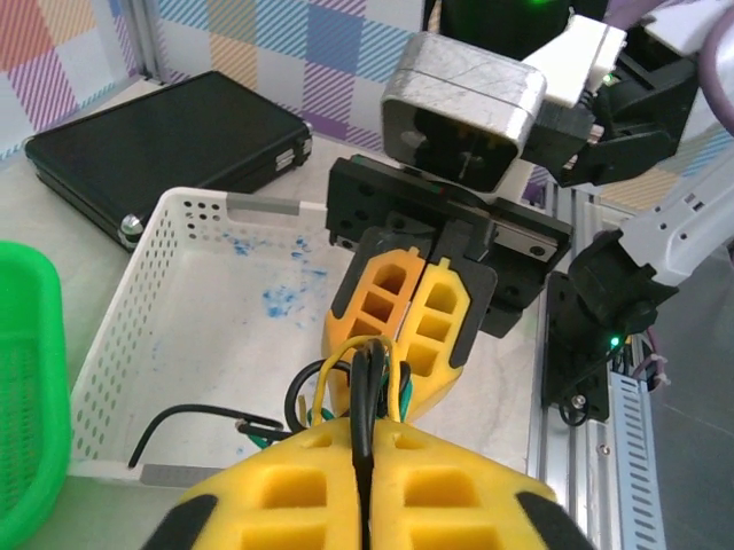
- If a grasp were aimed at the exact centre of this view, on which side of the white basket at (212,321) would the gripper close, left or right?
- right
- Were the grey strip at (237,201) exchanged with an item placed at the very middle of the picture, in which direction, left or right, would the item be carried?
- left
- If the robot kept only the right half of the image, would the grey strip still be visible?
- no
